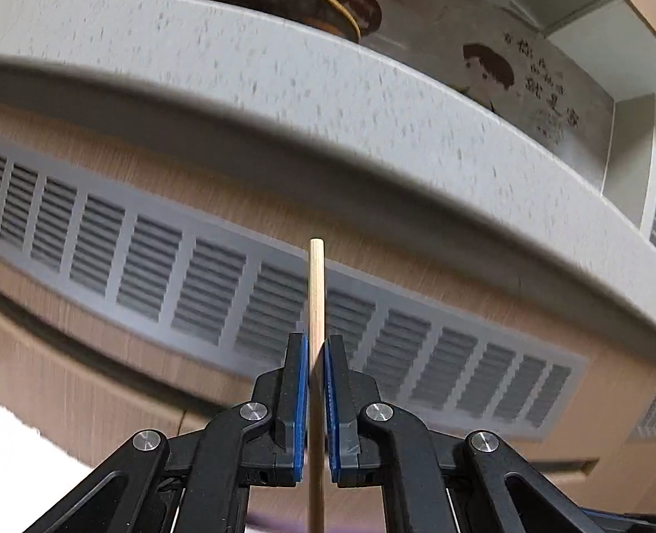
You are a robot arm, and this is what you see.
Do you think the spot at <277, 103> or the spot at <560, 184> is closer to the camera? Answer: The spot at <277, 103>
Do you think the spot at <311, 305> or the spot at <407, 194> is closer to the camera? Answer: The spot at <311, 305>
Do you think the spot at <315, 317> or the spot at <132, 189> is closer to the camera? Answer: The spot at <315, 317>
Could you tell me how far apart the spot at <315, 317> and the spot at <55, 440> really are? Answer: 24.0 centimetres
How far off is the spot at <55, 440> from whoever took this picture? Answer: 17.8 centimetres
What's the spatial distance between the spot at <132, 189> and the spot at <560, 184>? Answer: 23.3 centimetres
